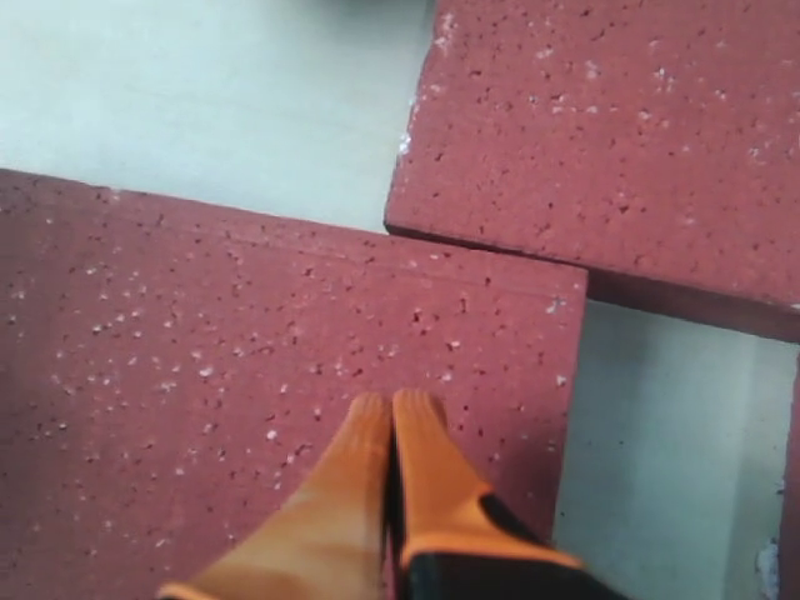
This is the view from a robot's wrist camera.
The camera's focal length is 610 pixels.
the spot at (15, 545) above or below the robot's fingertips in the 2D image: below
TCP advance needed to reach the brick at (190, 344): 0.045 m
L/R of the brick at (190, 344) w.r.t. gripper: left
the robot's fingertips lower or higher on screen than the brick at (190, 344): lower
